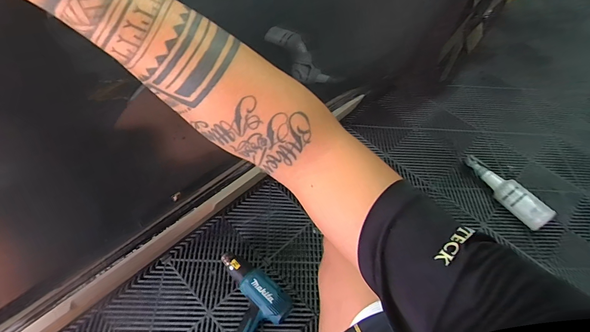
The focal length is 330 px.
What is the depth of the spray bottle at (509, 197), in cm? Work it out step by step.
Opposite edges: (463, 157), (547, 223)
Actual size ≈ 35.7 cm
Size in pixels = √((547 - 463)² + (223 - 157)²) = 107 px
Distance from the camera = focal length × actual size / size in pixels = 330 × 35.7 / 107 = 110.1 cm
